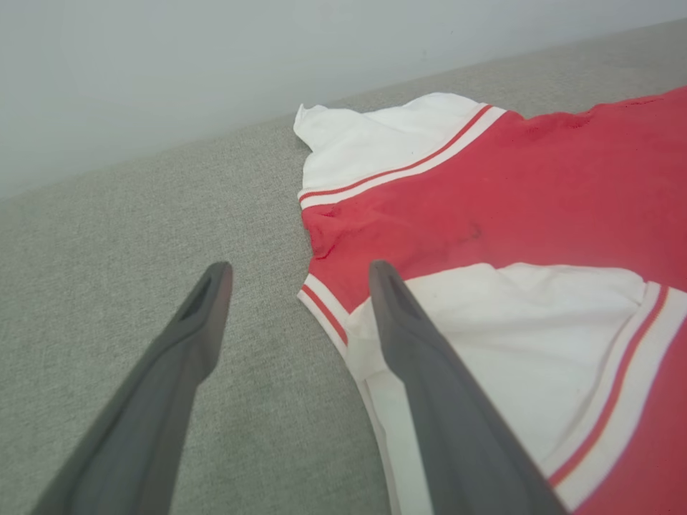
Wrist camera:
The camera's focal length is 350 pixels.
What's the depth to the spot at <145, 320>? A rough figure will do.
About 19 centimeters.
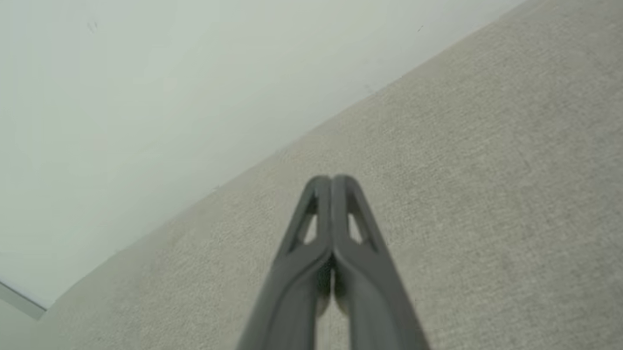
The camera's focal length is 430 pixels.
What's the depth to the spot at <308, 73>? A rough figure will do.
About 63 centimeters.
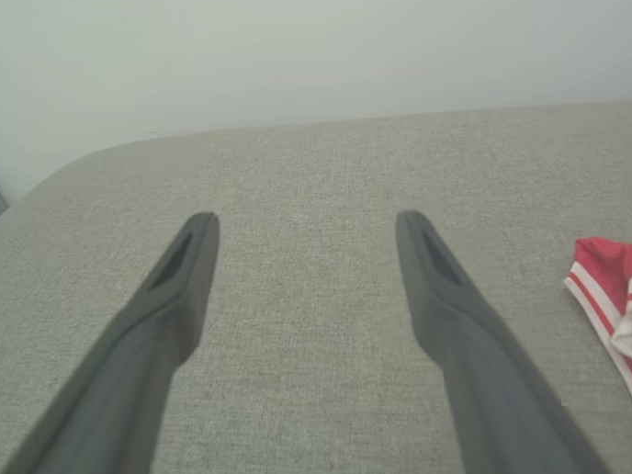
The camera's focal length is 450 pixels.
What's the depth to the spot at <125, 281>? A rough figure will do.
About 30 centimeters.
